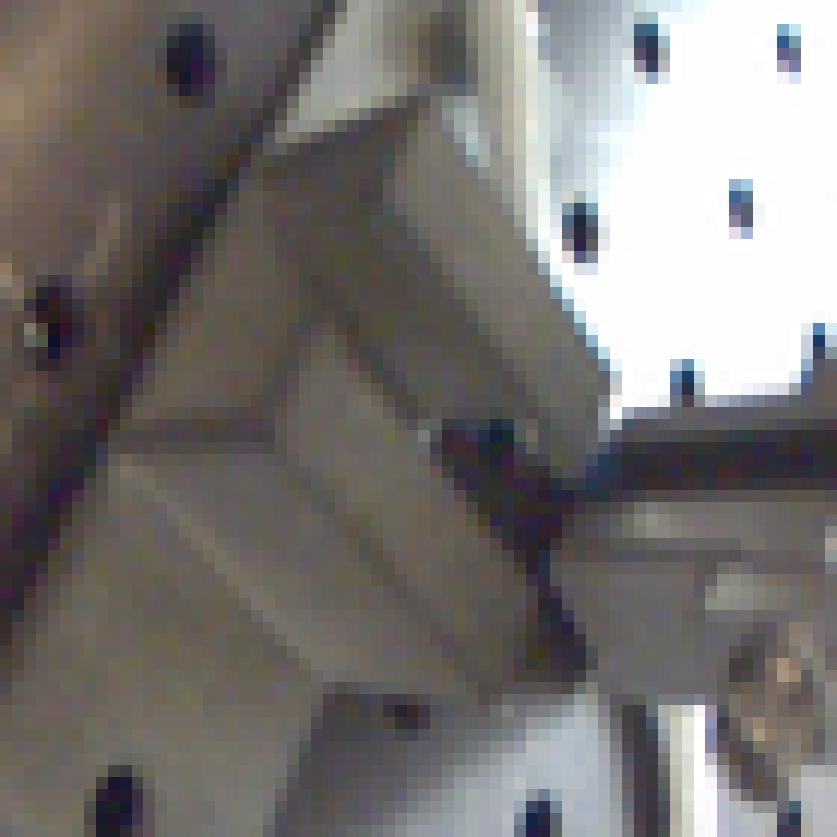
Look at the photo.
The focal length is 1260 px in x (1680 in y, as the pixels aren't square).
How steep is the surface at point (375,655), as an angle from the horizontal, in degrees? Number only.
89
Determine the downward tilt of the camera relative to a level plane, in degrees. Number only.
50
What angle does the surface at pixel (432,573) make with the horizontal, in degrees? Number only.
1
